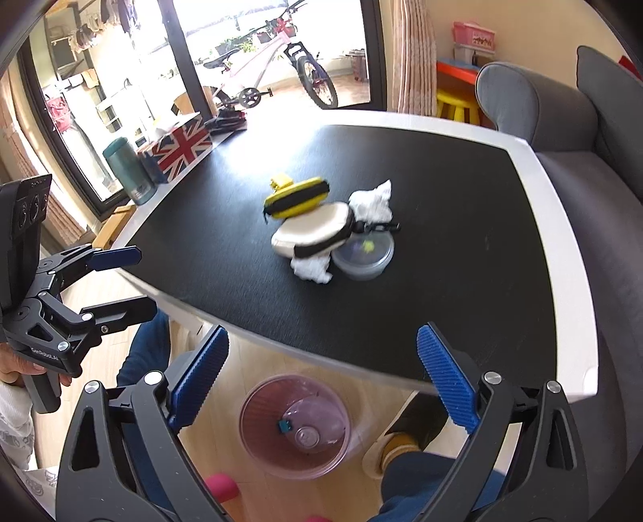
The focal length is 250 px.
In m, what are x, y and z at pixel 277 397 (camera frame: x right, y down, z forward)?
(-0.097, 0.307, 0.488)

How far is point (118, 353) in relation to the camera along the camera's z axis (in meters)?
0.71

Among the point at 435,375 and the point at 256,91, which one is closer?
the point at 435,375

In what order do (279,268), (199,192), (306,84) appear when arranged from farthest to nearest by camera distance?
(306,84), (199,192), (279,268)

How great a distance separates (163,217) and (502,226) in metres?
0.53

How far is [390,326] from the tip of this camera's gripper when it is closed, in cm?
10.1

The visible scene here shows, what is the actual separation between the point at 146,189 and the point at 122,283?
86.5cm

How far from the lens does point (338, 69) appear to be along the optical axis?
2.20 meters

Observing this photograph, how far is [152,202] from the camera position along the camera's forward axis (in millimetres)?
423

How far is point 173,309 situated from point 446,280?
69.1 centimetres

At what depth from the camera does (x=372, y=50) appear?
1.05 metres

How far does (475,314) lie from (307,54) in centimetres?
181.4

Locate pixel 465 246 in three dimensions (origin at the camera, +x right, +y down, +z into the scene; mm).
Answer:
(162, -15, 243)

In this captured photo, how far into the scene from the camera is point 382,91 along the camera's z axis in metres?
1.28

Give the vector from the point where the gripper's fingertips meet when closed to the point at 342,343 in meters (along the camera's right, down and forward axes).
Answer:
(0.017, 0.035, 0.076)

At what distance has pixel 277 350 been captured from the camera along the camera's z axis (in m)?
0.23

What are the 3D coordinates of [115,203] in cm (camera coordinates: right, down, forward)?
(-150.7, -42.1, 131.9)

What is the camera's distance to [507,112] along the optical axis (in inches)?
15.70

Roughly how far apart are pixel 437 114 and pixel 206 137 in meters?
1.28

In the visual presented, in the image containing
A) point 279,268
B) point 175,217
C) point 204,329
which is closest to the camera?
point 279,268

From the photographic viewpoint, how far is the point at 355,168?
359 mm

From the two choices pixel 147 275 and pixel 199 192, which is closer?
pixel 147 275

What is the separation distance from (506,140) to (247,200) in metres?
0.54

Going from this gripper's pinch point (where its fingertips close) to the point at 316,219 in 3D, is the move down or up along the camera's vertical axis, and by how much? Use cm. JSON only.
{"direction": "up", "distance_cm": 7.8}

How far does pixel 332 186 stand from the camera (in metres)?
0.34

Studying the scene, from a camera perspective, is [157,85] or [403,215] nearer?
[403,215]

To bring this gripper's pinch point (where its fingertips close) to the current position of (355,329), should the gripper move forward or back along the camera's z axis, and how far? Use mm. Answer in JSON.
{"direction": "forward", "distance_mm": 83}
